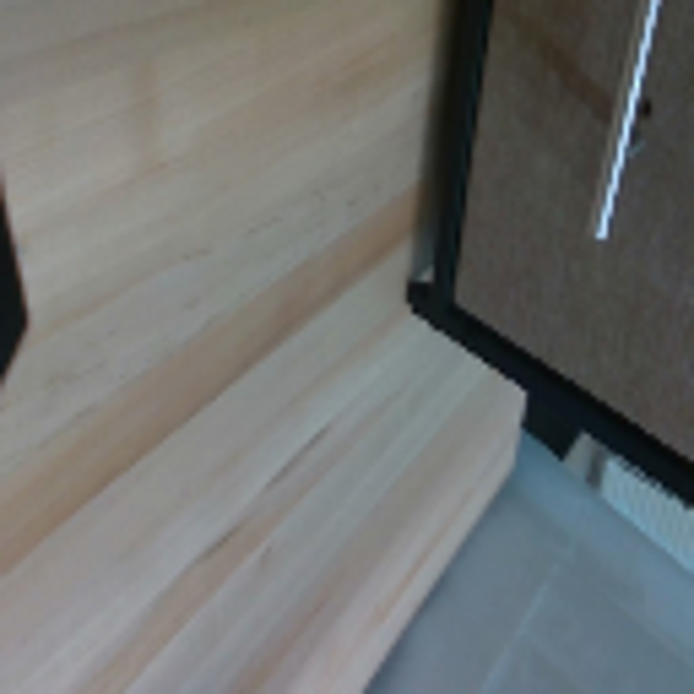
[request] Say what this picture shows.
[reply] It is a blurry close view of pale wooden boards meeting a black-framed brown panel, with a grey floor below.
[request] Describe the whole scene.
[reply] Light wooden surfaces with visible grain fill the left and centre, forming a step or bench shape against a wooden wall. On the right is a brown panel in a black frame, with a thin bright bar near the top. A blue-grey floor with faint lines is at the lower right, and a dark shape shows at the left edge.
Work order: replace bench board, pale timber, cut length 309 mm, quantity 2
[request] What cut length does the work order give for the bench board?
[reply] The cut length given is 309 mm.
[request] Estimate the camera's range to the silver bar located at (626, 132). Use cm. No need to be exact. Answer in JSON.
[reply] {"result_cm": 35}
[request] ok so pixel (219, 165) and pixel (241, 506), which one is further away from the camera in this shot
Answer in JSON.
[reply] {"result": "pixel (241, 506)"}
